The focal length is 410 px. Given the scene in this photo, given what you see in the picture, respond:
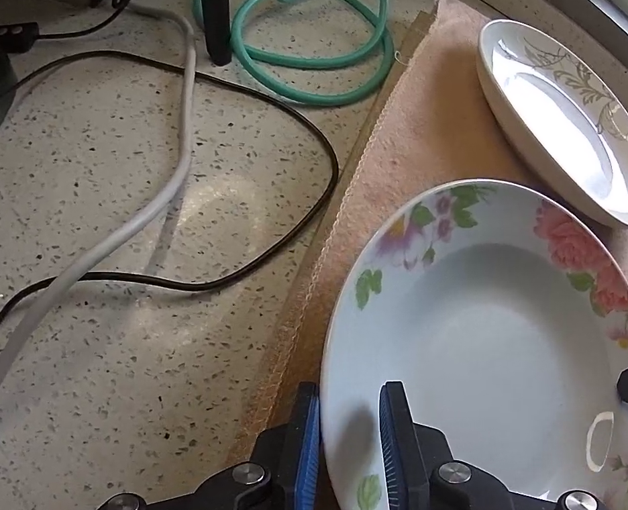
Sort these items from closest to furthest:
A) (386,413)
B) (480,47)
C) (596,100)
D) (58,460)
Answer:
(386,413), (58,460), (480,47), (596,100)

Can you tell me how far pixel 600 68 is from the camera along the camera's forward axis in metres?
0.378

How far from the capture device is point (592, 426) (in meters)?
0.154

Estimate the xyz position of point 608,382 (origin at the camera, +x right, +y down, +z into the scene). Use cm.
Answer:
(14.8, 6.2, 16.1)

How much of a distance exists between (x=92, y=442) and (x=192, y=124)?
16.3cm

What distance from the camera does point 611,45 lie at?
358mm

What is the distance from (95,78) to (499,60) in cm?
26.6

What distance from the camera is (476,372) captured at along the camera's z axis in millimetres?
156

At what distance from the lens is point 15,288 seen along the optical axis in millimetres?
152

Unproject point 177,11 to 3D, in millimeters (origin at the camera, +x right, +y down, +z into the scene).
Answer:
(-98, -171, 241)

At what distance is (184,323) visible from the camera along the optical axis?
16.9 centimetres

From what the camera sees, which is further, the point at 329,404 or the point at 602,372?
the point at 602,372

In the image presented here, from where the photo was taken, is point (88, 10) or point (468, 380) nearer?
point (468, 380)

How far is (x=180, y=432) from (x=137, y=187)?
0.115 meters

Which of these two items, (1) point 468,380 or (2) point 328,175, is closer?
(1) point 468,380

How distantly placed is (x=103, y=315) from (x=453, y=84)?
0.225m

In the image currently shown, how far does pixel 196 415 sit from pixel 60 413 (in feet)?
0.199

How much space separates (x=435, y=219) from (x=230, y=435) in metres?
0.119

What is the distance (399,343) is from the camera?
0.144 metres

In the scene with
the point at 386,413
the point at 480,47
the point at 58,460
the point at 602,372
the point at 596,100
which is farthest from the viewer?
the point at 596,100

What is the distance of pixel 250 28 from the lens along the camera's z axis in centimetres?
25.4

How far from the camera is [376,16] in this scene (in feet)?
0.951

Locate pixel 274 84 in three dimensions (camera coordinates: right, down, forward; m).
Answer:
(-0.024, -0.098, 0.222)
